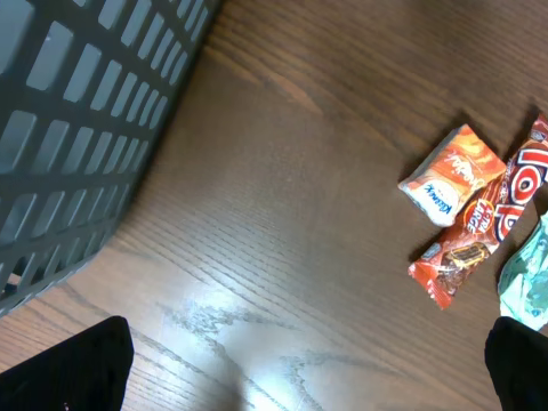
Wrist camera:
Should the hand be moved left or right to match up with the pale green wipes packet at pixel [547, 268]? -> right
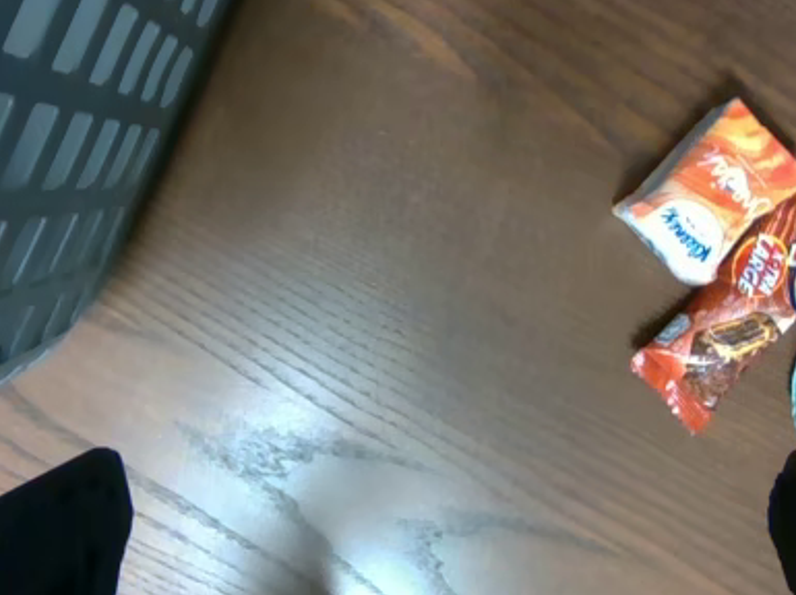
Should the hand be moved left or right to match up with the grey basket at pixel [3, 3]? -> left
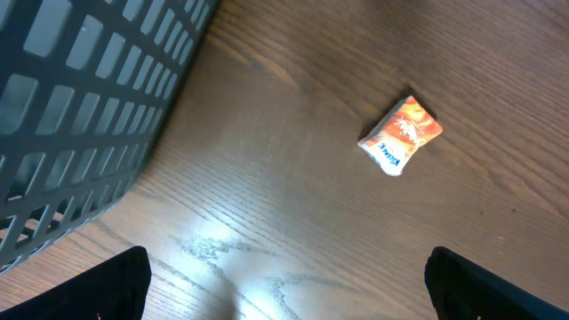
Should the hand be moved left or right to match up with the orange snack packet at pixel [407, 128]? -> right
